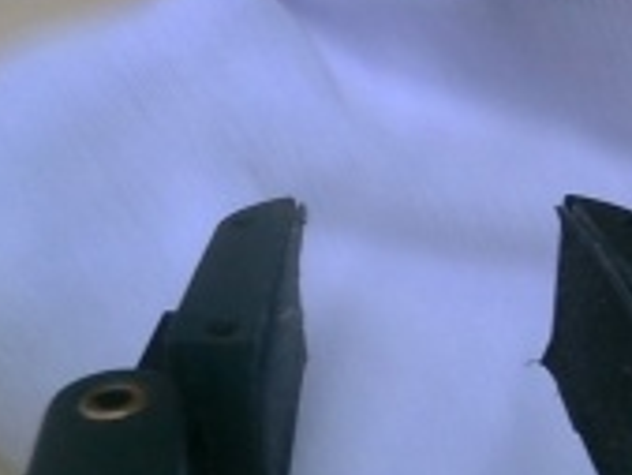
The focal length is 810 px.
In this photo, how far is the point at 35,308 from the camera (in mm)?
175

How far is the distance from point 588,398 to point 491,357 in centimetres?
11.0

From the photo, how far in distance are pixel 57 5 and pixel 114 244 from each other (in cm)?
8.1

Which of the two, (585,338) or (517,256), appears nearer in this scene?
(585,338)

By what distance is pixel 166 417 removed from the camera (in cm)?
6.6

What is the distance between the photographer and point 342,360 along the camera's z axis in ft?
0.633

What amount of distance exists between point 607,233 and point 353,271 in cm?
11.6

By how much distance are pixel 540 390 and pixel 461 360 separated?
0.068ft

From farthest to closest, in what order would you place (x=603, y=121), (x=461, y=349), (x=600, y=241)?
(x=603, y=121), (x=461, y=349), (x=600, y=241)

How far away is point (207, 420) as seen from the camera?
7.2cm

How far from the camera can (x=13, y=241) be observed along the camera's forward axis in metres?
0.181

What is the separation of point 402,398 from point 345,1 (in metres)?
0.120

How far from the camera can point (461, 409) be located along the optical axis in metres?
0.191

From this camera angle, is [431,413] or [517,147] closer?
[431,413]

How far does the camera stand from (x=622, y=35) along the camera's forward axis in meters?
0.243

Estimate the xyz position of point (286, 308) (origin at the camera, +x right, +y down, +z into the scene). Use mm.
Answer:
(-3, 7, 85)

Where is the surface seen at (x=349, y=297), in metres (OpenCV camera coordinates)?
(0.009, 0.015, 0.202)

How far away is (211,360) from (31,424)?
4.28 inches

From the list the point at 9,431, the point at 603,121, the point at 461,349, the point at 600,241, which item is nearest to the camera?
the point at 600,241

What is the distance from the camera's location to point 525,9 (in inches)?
9.57

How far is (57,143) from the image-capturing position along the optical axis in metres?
0.197

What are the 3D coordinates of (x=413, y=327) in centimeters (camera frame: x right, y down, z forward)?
(2.4, 2.2, 20.1)

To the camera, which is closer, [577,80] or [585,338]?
[585,338]
